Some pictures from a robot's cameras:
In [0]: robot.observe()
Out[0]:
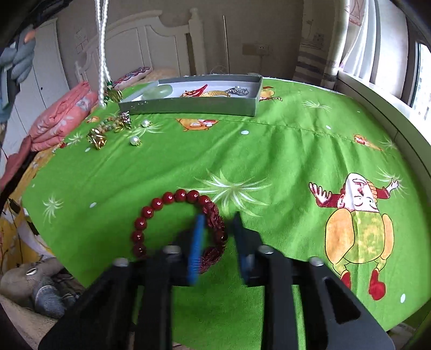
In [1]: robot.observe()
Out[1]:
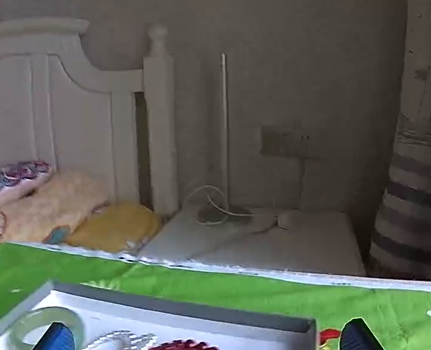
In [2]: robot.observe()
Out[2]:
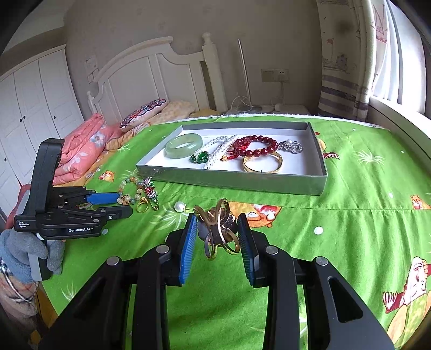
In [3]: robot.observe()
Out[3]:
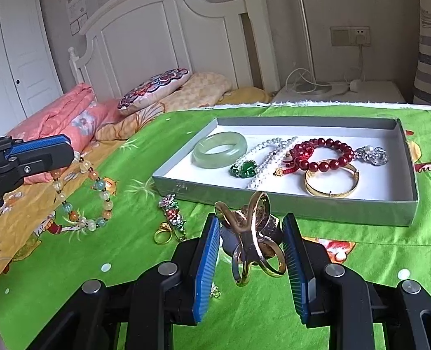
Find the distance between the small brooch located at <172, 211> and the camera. 279 mm.
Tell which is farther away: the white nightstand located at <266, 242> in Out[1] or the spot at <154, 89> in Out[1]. The spot at <154, 89> in Out[1].
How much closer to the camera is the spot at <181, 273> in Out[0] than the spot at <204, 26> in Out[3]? 994 mm.
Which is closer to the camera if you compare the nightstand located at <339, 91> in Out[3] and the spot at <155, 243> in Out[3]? The spot at <155, 243> in Out[3].
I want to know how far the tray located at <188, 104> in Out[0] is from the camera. 255 mm.
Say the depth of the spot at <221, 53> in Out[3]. 1108 mm.
